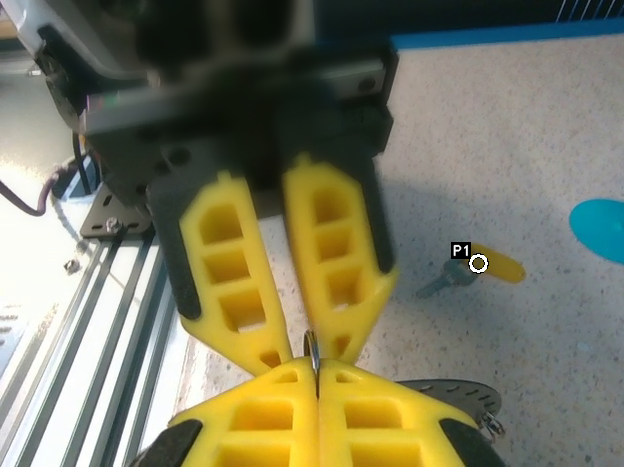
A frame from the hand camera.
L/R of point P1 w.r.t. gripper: right
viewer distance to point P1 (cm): 30.8
